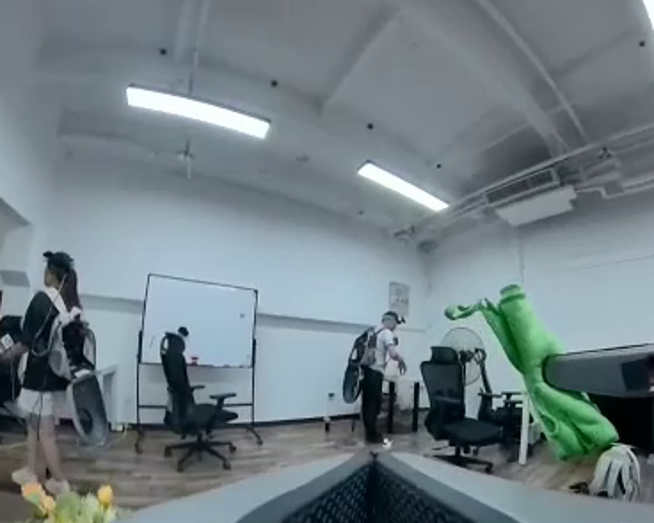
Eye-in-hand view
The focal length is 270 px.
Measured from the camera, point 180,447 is 1.92 meters away.
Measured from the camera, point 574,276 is 2.39 meters away.
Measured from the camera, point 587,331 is 2.09 meters away.
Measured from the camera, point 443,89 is 2.26 meters away.
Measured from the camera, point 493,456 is 1.79 meters away.
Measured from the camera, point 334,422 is 3.18 meters away.
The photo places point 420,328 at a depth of 4.27 meters.
